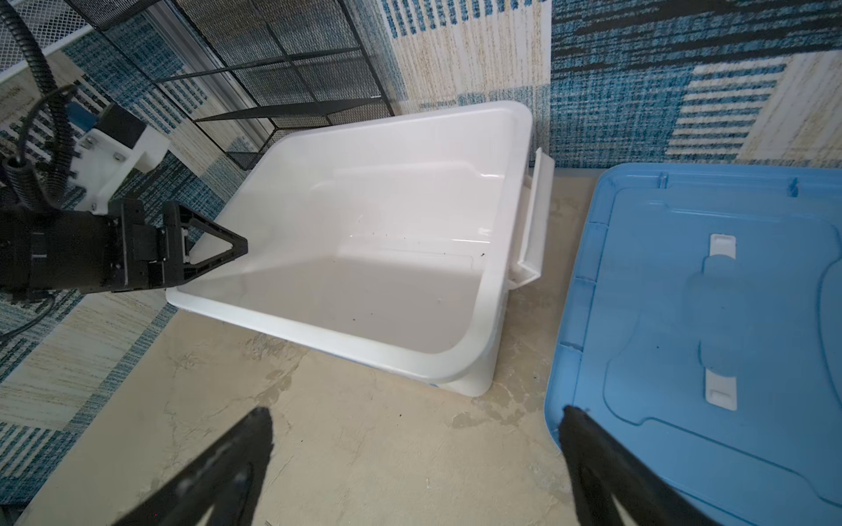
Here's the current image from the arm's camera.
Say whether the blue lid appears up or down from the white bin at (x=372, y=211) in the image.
Down.
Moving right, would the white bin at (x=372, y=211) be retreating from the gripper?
No.
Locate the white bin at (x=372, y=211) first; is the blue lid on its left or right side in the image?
Right.
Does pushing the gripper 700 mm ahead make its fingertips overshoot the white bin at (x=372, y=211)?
Yes.
